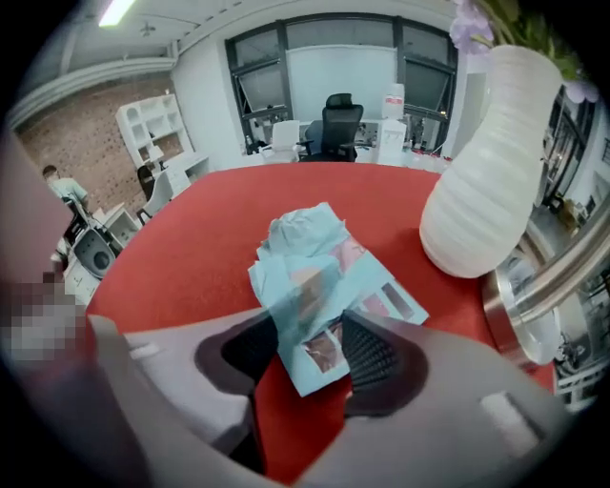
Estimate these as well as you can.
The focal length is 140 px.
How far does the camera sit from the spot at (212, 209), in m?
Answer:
0.255 m
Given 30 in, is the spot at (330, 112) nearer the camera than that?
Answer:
no
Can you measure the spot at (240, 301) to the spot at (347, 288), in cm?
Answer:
10.0 cm
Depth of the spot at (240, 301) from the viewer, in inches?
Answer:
5.0 in
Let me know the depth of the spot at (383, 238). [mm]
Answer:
162 mm
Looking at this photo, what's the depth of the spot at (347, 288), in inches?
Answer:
4.2 in
